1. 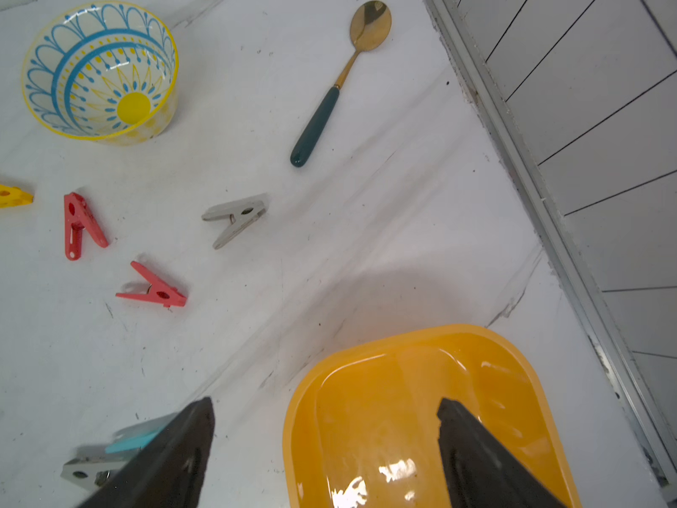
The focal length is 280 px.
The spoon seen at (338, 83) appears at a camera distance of 0.289 meters.
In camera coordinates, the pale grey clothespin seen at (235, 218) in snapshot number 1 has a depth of 0.248 meters.
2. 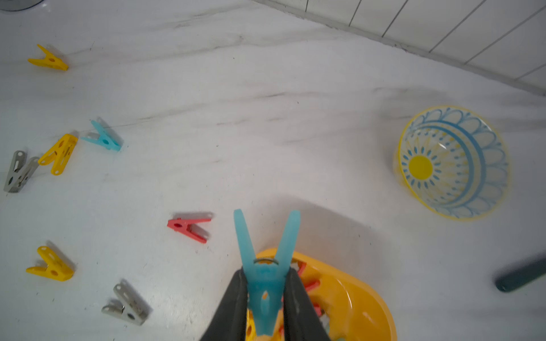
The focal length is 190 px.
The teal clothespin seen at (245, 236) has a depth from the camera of 0.100 meters.
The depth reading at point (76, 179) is 0.275 meters.
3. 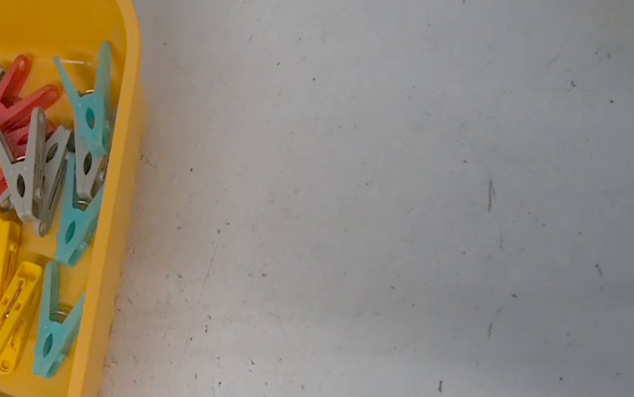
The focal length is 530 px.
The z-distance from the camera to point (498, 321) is 0.270 meters.
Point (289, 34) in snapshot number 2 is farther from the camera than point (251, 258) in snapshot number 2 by 0.215 meters.
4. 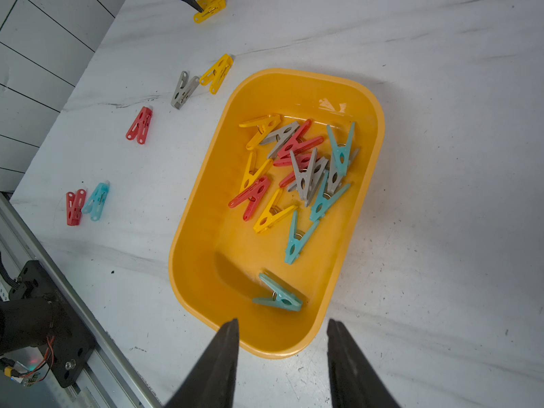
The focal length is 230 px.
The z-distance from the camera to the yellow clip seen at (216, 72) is 0.346 meters.
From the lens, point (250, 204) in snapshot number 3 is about 0.278 meters away.
